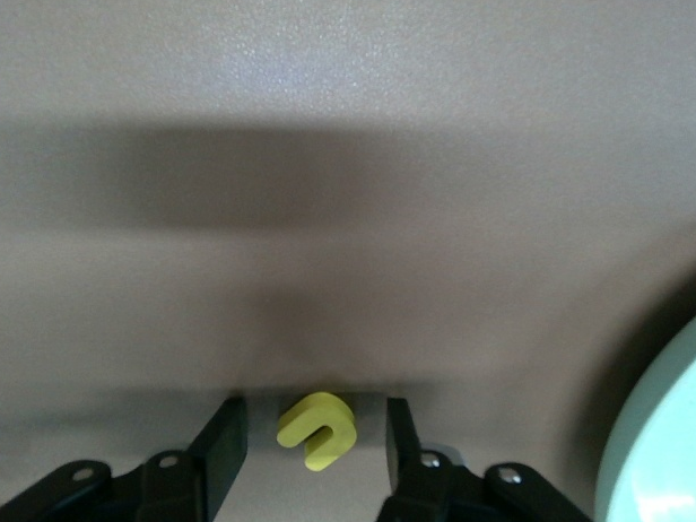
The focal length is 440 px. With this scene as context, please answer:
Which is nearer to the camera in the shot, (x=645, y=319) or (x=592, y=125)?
(x=592, y=125)

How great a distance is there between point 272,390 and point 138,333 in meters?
0.05

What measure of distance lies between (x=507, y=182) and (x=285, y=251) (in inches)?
2.91

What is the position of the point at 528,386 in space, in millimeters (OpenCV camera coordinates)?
(66, 47, 160)

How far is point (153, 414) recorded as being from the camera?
0.15 m

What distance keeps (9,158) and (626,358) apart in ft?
0.70

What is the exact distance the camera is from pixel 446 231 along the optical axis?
14.1 cm

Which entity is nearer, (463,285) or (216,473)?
(216,473)

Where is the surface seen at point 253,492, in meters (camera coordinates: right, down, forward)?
(-0.036, 0.088, 0.164)

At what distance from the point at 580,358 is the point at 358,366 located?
0.267 ft

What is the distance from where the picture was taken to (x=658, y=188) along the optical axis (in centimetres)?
14.3

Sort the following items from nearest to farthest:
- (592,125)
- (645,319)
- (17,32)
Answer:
(17,32) < (592,125) < (645,319)

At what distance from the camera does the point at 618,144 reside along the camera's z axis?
13.8 cm

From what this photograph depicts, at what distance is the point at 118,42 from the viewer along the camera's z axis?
118mm

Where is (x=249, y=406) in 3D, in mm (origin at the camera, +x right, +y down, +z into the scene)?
(-35, 51, 153)

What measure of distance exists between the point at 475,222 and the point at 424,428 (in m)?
0.08

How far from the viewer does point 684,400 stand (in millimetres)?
159

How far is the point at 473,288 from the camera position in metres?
0.15

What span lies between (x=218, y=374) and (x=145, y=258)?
1.81 inches

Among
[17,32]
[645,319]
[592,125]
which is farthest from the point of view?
[645,319]

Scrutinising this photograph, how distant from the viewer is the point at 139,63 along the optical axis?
0.393 feet

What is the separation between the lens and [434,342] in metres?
0.15

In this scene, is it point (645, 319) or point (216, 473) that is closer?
point (216, 473)
